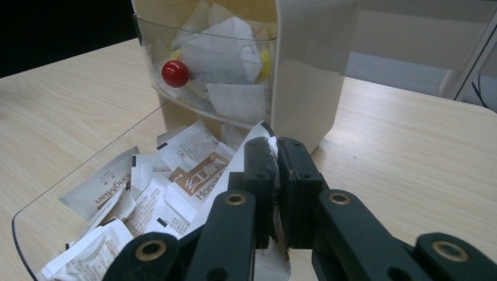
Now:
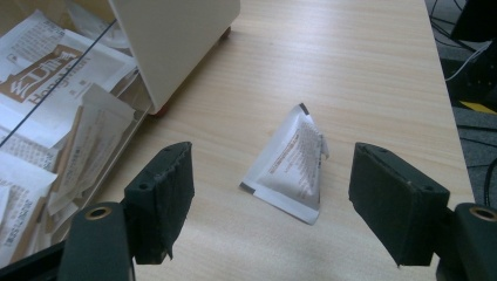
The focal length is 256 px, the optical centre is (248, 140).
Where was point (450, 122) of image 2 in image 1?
out of view
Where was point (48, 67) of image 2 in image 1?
[208, 171]
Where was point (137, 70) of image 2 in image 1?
hidden
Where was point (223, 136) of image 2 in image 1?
hidden
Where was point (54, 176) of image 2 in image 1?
hidden
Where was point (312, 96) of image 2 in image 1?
[392, 218]
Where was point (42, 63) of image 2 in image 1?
[205, 167]
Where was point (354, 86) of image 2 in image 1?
[432, 216]
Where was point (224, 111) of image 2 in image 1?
hidden
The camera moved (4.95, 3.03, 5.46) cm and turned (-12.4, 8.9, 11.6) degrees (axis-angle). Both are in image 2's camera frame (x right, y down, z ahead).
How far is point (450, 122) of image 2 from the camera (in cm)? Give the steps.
Same point in image 1: out of view, so can't triangulate
Depth by eye ≈ 18.5 cm
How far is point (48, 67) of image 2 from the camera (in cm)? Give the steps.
Same point in image 1: (208, 171)
Lens distortion: small
Without the rotation = (208, 171) rotated by (12.4, -8.9, -11.6) degrees = (168, 128)
Shift in x = 168 − 48 = 120 px
Pixels from centre = 168 − 248 = -80 px
Depth = (focal length × move right − pixels from centre × move ahead) / shift = (256 × 4.95 − (-80) × 5.46) / 120 = (1267.2 − (-436.8)) / 120 = 1704 / 120 = 14.2 cm
